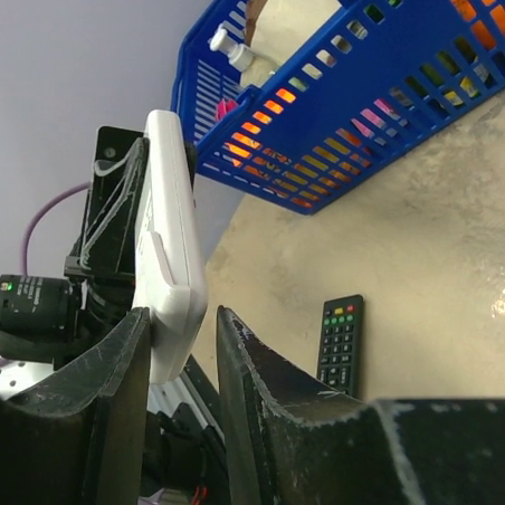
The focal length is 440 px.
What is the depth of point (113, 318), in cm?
31.6
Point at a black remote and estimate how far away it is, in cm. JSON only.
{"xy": [343, 313], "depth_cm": 46.4}
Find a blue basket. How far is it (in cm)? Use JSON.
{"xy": [403, 60], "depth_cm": 38.7}
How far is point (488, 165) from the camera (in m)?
0.41
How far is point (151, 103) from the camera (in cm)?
67.7
